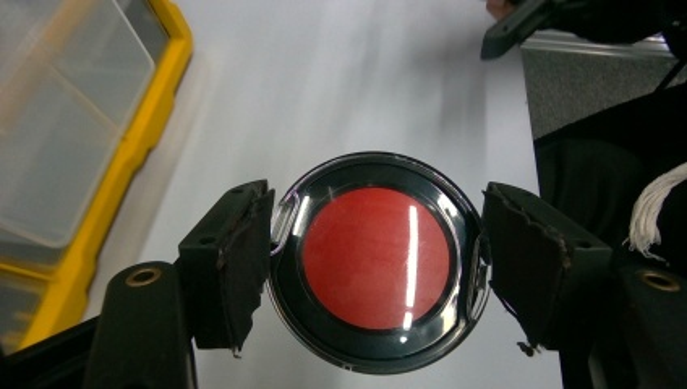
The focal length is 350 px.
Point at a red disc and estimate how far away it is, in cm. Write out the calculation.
Pixel: (375, 245)
Opposite edges: (302, 258), (449, 258)
Size in pixels = 449 − 302 = 147 px
True size ≈ 3.6 cm
Distance = focal length × true size / size in pixels = 350 × 3.6 / 147 = 8.6 cm
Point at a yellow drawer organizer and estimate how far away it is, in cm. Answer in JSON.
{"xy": [96, 52], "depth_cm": 25.5}
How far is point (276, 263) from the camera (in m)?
0.086
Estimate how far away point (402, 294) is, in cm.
8.2
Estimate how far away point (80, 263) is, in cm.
25.2
